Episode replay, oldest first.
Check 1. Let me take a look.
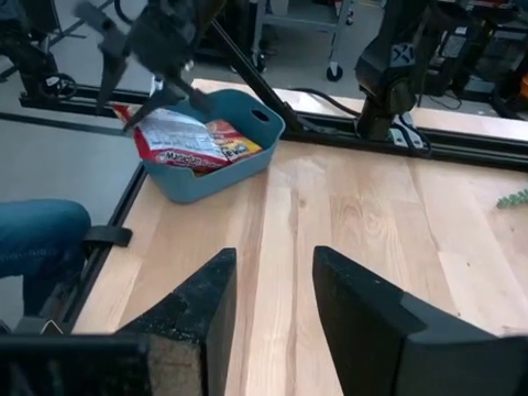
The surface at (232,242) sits 45.7 centimetres from the camera.
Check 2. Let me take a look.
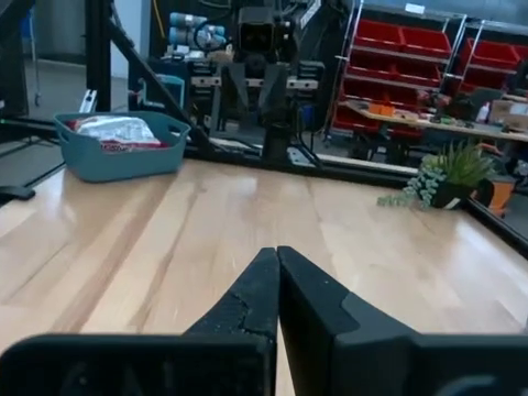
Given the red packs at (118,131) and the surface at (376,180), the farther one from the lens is the surface at (376,180).
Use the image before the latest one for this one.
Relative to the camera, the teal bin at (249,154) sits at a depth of 51.3 centimetres.
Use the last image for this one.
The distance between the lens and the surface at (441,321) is 36.7 centimetres.
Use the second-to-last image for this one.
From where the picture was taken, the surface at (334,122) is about 66.4 centimetres away.
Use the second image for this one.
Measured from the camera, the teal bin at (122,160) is 53.5 centimetres away.
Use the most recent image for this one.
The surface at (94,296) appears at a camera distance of 31.0 centimetres.
